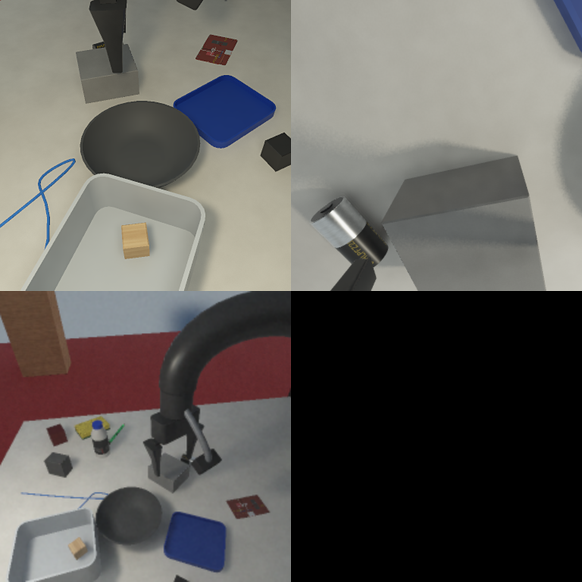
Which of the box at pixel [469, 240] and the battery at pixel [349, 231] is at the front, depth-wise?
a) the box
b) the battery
a
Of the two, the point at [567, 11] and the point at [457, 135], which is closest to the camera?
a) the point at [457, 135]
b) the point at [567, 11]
b
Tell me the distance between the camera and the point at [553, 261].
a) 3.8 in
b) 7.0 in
b
